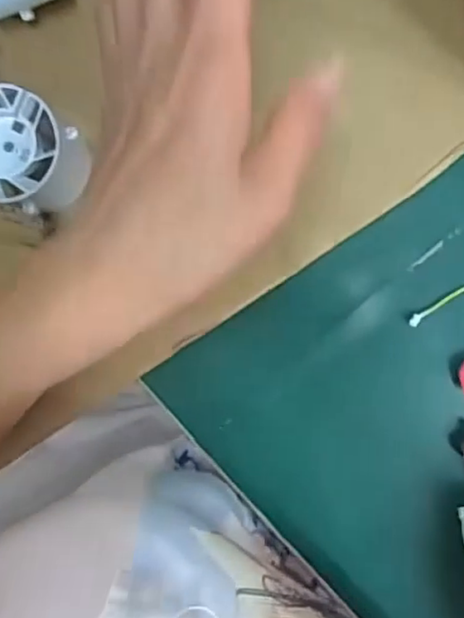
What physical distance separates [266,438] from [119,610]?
0.141m

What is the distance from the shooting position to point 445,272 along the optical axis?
28.3cm

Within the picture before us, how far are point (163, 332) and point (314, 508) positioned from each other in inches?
4.62

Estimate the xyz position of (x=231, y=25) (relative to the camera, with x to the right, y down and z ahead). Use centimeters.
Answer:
(0.1, -8.2, 17.4)

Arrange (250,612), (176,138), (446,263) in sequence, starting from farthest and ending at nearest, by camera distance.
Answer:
(446,263)
(250,612)
(176,138)

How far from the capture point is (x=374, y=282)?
28.7cm

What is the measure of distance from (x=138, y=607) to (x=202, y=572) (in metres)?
0.031

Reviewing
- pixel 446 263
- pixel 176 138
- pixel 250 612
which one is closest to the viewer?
pixel 176 138

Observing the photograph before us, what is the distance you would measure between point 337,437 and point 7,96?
213 mm

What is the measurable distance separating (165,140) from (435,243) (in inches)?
6.14

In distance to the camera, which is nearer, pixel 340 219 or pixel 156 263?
pixel 156 263

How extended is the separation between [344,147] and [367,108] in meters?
0.020

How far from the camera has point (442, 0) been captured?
26.7cm

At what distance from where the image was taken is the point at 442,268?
28.3cm

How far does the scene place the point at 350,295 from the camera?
0.289 m

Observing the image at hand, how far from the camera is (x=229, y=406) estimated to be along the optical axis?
0.994 feet

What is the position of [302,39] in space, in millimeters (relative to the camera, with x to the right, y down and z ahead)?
(32, -121, 267)

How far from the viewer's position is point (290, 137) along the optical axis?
193mm

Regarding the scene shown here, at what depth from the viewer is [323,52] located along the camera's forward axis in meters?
0.269

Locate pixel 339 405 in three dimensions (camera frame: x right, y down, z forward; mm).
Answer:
(54, 47, 296)

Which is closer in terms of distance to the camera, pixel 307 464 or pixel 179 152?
pixel 179 152

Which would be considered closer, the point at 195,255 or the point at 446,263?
the point at 195,255

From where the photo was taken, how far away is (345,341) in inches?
11.48
